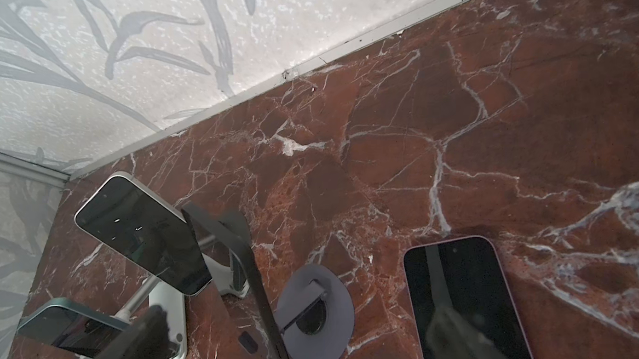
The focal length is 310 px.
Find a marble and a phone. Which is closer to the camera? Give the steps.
Marble: pixel (544, 120), depth ≈ 25.8 cm
Phone: pixel (124, 216), depth ≈ 30.1 cm
Compare the depths: 25.8 < 30.1
Closer: marble
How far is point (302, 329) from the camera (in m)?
0.299
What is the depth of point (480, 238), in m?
0.244
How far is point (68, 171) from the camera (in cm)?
81.3
